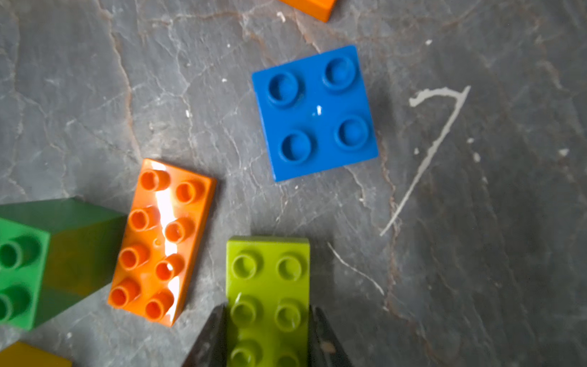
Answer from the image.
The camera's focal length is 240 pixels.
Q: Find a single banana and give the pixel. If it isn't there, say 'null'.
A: null
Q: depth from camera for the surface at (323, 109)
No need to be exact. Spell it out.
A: seven centimetres
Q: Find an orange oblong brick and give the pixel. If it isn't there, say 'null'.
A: (162, 241)
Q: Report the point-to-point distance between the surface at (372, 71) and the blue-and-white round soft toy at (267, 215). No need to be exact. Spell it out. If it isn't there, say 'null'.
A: null
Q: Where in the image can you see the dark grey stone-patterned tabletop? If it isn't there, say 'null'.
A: (497, 189)
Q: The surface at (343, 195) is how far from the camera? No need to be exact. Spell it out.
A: eleven centimetres
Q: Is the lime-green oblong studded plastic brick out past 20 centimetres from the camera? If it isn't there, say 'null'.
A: no
